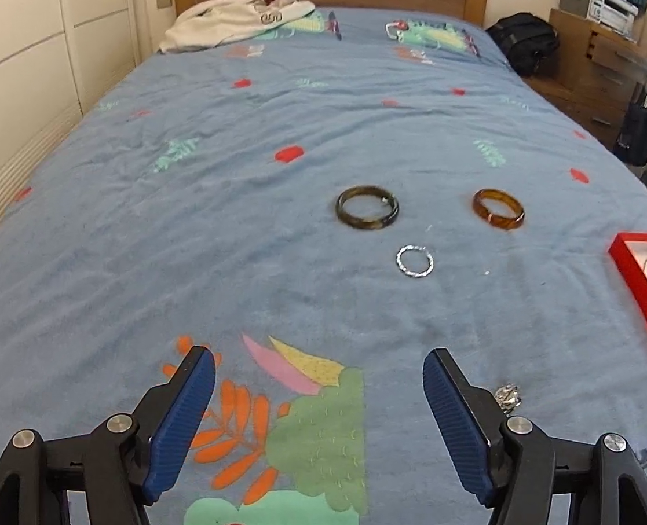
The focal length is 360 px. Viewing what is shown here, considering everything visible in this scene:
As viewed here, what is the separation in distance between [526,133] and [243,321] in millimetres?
708

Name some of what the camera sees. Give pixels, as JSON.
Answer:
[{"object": "dark green bangle", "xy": [367, 208]}, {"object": "thin silver bangle", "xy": [414, 261]}, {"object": "amber bangle", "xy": [497, 208]}]

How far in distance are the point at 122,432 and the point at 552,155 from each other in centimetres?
78.8

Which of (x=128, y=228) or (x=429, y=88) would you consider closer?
(x=128, y=228)

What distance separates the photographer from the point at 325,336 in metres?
0.310

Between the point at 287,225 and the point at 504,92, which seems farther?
the point at 504,92

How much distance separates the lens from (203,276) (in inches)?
13.62

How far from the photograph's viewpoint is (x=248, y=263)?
0.360 meters

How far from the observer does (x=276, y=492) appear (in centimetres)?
21.7

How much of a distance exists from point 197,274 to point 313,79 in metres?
0.636

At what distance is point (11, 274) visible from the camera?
34.0cm

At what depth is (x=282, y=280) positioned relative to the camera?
34.6cm

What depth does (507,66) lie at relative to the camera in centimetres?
117.8

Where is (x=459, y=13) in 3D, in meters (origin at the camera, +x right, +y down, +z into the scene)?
(0.692, -1.259, 1.385)

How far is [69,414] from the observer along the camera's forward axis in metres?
0.239

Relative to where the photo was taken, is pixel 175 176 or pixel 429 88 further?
pixel 429 88

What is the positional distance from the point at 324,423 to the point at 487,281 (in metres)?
0.227

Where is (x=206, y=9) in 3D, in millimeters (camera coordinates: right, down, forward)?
(-475, -1035, 1133)
